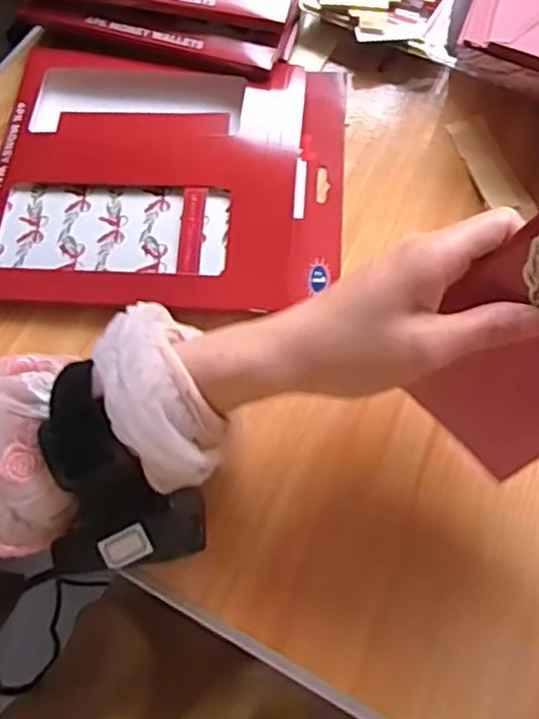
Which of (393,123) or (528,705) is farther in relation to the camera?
(393,123)

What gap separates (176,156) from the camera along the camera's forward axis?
1.445 feet

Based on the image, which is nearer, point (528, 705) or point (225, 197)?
point (528, 705)

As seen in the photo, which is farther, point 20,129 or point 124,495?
point 20,129

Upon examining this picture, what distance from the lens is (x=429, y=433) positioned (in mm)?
404

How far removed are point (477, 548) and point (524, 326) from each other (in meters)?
0.134

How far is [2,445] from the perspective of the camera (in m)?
0.341

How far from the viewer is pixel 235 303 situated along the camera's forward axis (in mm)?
420

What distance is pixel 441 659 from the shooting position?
377mm

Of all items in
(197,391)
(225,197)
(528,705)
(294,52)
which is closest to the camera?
(197,391)

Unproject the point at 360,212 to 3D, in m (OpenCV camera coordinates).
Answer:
(0.061, -0.101, 0.445)

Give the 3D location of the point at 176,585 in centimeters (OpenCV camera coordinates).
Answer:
(-4.6, 10.7, 39.0)

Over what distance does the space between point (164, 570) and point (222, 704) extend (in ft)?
0.402

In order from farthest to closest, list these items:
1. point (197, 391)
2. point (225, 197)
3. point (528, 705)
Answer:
point (225, 197), point (528, 705), point (197, 391)

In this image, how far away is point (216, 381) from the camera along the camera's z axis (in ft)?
1.071

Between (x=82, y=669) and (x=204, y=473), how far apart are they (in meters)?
0.272

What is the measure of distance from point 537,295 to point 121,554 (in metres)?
0.227

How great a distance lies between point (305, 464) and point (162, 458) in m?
0.104

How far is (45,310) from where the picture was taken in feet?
1.424

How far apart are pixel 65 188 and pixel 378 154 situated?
0.700 ft

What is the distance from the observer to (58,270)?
431 millimetres

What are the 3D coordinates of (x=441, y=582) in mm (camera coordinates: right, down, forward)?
(90, 107, 385)

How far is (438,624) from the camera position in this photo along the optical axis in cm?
38.1
